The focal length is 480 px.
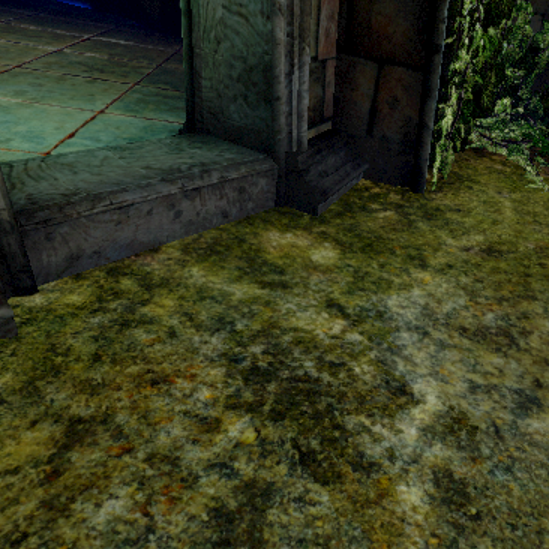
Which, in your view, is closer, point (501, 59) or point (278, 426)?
point (278, 426)

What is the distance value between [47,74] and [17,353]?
4335 millimetres

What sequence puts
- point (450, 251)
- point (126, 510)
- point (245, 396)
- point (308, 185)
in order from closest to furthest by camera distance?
1. point (126, 510)
2. point (245, 396)
3. point (450, 251)
4. point (308, 185)

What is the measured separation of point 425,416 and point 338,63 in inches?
114

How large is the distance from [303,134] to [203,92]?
0.70 m

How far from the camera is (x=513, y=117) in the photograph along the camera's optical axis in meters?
5.74

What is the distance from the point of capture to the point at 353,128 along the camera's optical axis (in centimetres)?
390

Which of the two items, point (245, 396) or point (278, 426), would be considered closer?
point (278, 426)

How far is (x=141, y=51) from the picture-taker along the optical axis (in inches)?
282

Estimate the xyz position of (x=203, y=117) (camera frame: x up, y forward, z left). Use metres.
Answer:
(1.02, 3.53, 0.44)

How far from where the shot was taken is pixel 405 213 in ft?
11.5

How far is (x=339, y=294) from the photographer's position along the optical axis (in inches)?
99.9

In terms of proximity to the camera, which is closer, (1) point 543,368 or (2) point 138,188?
(1) point 543,368

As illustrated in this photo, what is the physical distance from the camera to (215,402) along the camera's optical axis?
1.83m

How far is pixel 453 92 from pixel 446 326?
2078 mm

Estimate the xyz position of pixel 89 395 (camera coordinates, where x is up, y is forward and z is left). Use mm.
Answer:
(-452, 1845, 658)

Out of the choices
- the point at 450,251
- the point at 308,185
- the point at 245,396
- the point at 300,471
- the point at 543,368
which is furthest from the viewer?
the point at 308,185

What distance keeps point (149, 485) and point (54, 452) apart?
334 millimetres

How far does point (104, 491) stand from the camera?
147cm

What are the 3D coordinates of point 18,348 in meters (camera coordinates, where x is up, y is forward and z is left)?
(-0.31, 2.06, 0.98)

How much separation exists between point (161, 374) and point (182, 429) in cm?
31

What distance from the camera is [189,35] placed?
3.31 metres

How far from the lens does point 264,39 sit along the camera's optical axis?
304cm
